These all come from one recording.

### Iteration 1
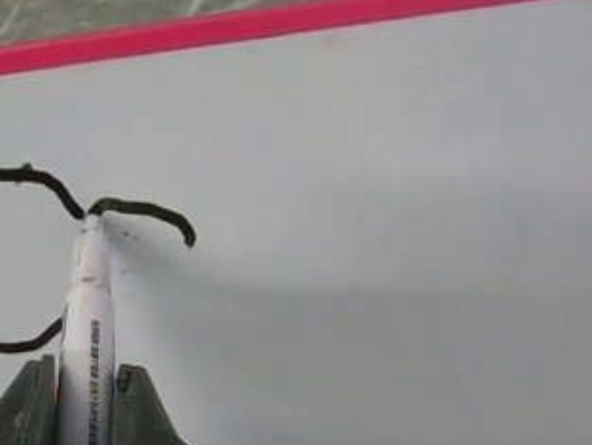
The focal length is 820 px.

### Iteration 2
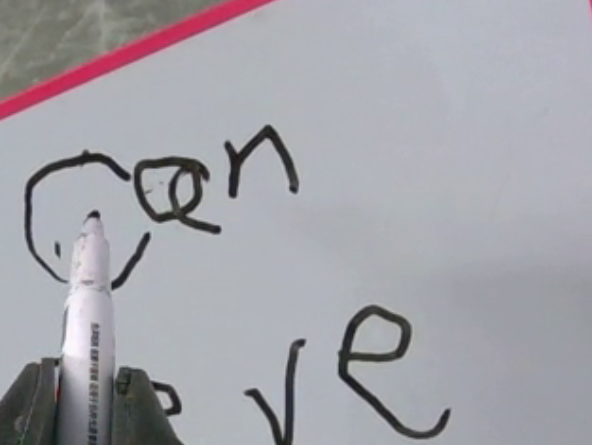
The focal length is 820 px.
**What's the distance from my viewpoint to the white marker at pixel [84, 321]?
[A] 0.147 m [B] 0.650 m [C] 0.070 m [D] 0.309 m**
A

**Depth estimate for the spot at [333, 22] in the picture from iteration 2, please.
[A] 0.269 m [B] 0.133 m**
A

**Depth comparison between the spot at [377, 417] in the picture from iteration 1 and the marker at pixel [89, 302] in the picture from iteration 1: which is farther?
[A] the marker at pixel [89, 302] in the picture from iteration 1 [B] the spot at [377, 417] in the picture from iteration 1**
B

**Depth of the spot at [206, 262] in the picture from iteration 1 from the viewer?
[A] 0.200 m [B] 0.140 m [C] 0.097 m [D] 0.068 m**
A

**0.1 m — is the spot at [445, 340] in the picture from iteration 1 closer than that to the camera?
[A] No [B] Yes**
A

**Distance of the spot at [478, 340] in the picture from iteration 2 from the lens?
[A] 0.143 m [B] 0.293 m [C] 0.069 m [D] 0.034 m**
B

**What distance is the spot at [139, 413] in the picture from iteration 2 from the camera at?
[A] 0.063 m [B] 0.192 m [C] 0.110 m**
C

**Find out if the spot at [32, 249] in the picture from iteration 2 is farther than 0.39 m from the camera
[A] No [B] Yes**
A

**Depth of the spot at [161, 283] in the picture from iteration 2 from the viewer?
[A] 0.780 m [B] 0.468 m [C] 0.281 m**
C

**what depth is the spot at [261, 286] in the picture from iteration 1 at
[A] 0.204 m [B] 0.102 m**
A

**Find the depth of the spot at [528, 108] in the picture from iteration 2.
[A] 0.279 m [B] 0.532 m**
A

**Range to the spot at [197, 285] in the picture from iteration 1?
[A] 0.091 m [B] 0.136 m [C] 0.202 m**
C

